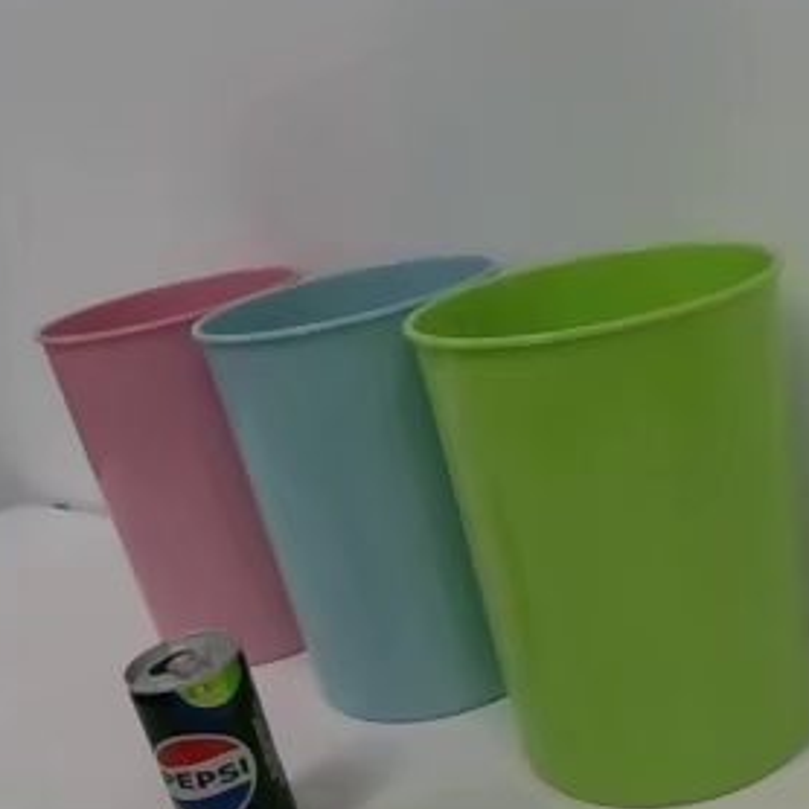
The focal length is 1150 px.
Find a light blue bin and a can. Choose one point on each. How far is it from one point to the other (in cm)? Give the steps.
Light blue bin: pixel (336, 435), depth ~ 55.3 cm
Can: pixel (205, 720), depth ~ 49.9 cm
Gap in the image plane ~ 13.9 cm
Depth gap = 55.3 - 49.9 = 5.4 cm
Distance = sqrt(gap in the image plane**2 + depth gap**2) = sqrt(13.9**2 + 5.4**2) = 14.9 cm
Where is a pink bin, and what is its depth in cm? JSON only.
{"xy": [146, 408], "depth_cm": 64.4}
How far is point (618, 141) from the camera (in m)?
0.575
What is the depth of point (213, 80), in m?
0.723
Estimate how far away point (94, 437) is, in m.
0.673
